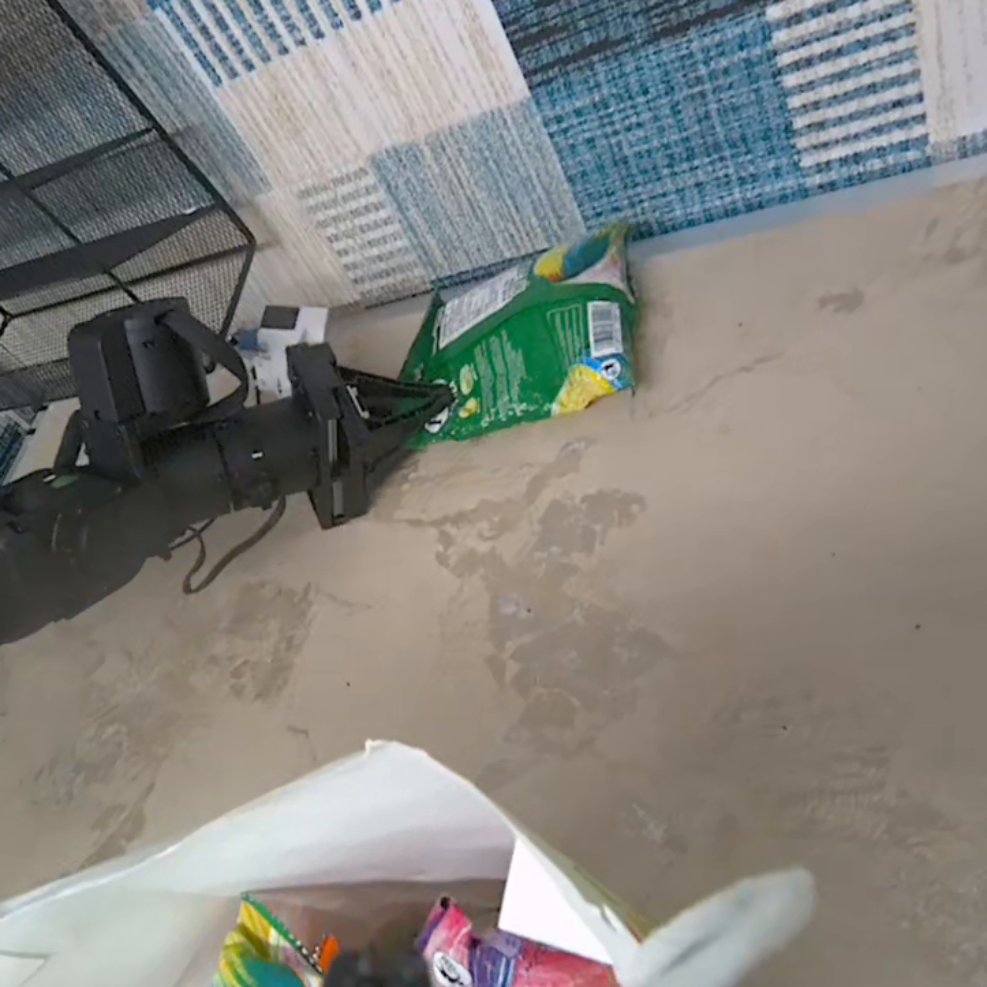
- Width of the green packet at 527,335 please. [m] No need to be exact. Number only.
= 0.14
